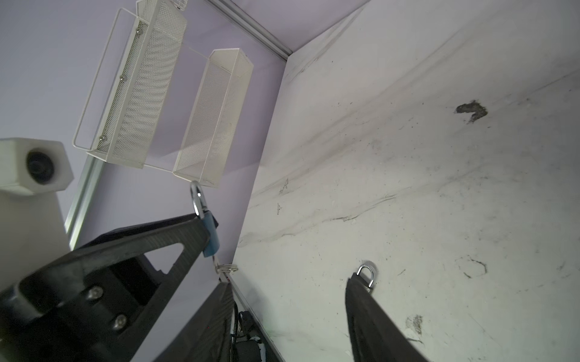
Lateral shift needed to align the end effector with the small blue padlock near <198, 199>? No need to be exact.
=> Something like 6 cm to the left.
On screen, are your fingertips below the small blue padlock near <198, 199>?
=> Yes.
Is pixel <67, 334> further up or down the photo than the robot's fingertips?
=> Pixel <67, 334> is further down in the photo.
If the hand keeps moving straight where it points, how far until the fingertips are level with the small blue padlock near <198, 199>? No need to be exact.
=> Approx. 6 cm.
